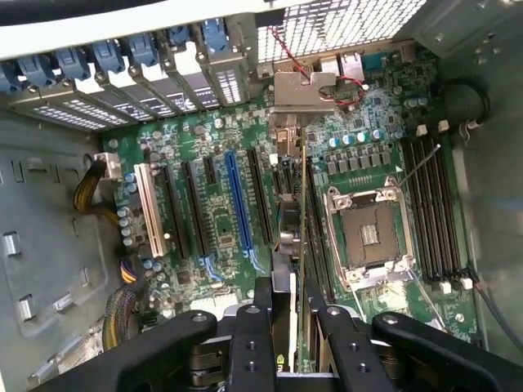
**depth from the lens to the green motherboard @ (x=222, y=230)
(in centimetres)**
30.5 cm.

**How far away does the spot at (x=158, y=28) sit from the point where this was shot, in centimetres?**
14.7 cm.

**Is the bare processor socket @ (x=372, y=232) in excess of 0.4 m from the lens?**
No.

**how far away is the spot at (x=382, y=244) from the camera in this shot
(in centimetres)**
30.5 cm.

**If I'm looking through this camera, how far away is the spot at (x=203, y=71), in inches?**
7.9 in.

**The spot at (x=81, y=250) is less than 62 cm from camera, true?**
Yes.

